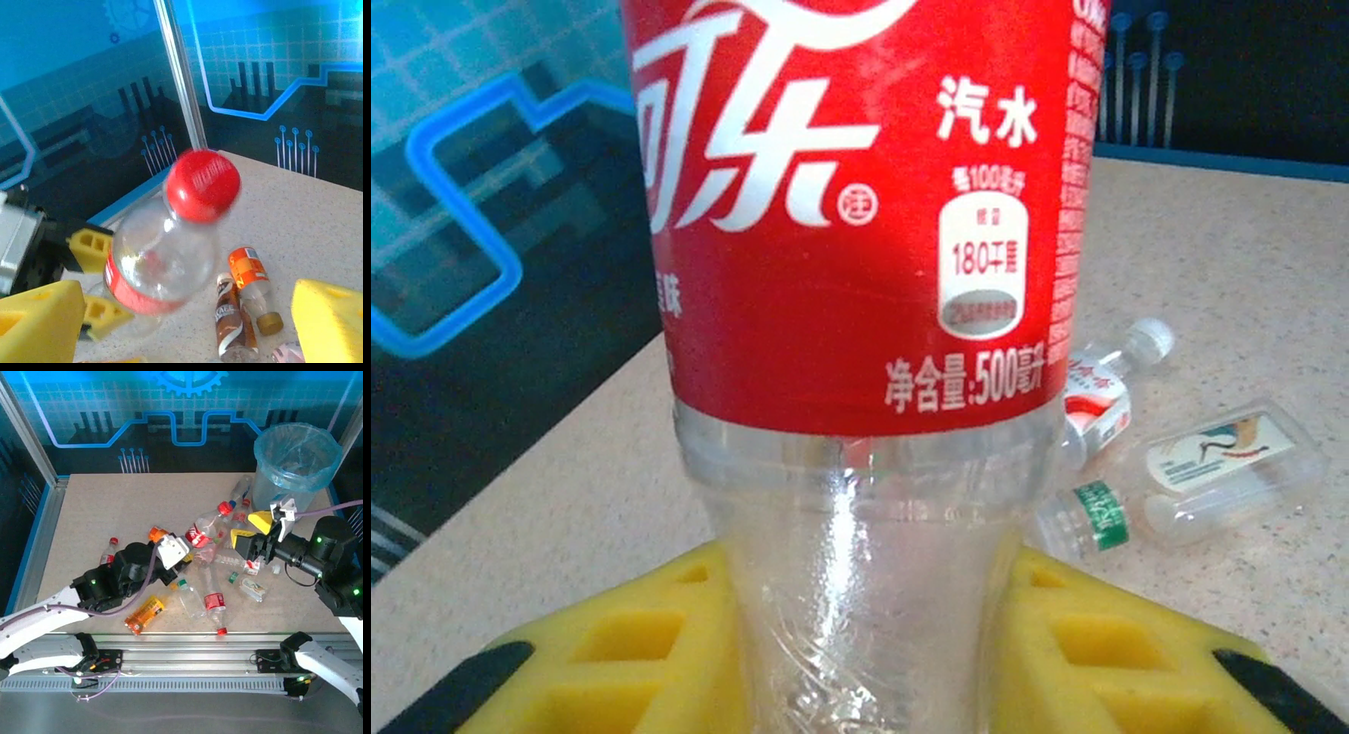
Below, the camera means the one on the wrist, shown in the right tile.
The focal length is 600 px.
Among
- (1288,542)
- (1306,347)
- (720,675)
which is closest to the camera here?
(720,675)

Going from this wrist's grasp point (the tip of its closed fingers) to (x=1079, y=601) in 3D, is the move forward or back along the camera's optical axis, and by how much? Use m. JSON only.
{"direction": "back", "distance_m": 0.022}

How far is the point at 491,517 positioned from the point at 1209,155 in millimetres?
827

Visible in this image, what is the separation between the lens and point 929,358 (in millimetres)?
56

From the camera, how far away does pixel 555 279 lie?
597 millimetres

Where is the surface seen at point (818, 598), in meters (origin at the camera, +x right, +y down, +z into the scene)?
(-0.004, 0.024, 0.061)

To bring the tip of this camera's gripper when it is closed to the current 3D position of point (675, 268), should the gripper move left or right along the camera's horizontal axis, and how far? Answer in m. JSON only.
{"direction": "left", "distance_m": 0.021}

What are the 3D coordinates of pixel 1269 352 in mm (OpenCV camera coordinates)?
(308, -10, 444)

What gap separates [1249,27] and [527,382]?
778 millimetres

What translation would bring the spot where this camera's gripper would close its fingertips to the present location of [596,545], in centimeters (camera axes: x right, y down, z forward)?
(-22.9, 12.0, 41.8)

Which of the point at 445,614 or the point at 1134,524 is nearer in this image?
the point at 1134,524

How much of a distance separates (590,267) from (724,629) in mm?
627

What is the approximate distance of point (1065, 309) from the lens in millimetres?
66

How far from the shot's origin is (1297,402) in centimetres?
41.1

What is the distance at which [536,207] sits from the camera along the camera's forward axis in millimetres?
564

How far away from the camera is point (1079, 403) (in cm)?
39.2

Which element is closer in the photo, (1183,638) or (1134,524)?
(1183,638)

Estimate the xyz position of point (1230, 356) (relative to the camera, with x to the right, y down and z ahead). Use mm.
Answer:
(284, -7, 452)

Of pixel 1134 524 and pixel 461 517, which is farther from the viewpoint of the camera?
pixel 461 517

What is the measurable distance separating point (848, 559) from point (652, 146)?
47mm

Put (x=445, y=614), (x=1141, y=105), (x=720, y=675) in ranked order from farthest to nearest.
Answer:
(x=1141, y=105)
(x=445, y=614)
(x=720, y=675)

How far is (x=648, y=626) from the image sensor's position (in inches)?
2.68

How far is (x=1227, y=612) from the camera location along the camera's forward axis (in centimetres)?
33.8

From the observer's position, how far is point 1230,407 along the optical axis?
42.4 cm

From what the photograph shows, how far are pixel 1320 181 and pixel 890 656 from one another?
2.299ft

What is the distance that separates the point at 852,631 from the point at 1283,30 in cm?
68.8

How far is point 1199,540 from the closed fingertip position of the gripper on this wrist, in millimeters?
350
